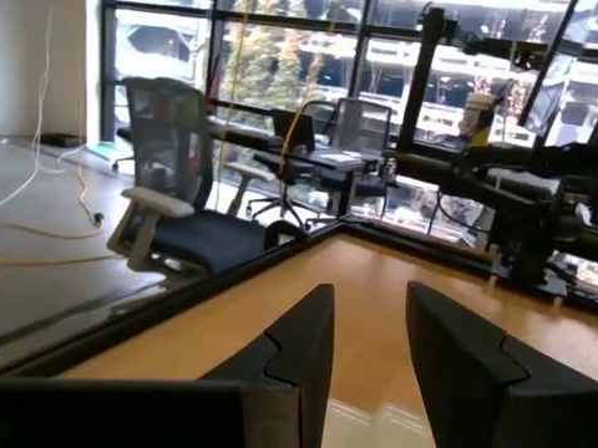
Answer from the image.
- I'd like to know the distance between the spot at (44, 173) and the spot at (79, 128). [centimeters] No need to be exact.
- Around 86 cm, point to point.
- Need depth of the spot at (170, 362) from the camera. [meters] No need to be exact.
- Looks like 0.39 m.
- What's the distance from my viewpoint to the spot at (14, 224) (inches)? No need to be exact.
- The camera is 104 in from the spot at (14, 224).
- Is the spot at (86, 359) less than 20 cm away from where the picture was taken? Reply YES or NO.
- NO
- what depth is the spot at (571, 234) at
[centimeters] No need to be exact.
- The depth is 63 cm.
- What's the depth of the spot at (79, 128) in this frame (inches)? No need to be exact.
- It's roughly 174 in from the lens.
